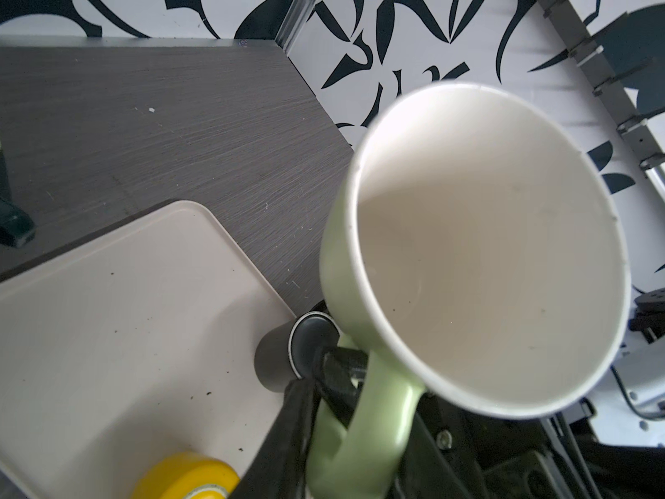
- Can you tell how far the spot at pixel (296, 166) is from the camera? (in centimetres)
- It's 57.0 centimetres away.
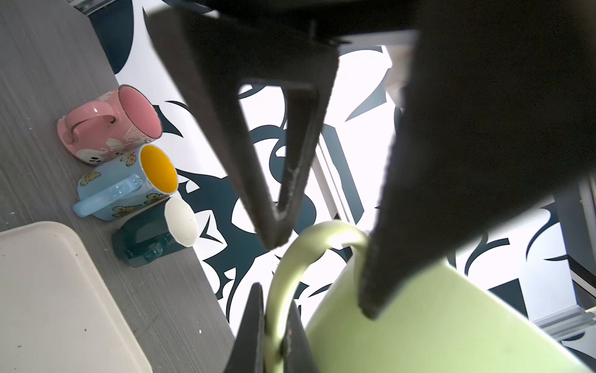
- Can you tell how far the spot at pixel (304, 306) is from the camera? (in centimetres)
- It's 62.1 centimetres away.
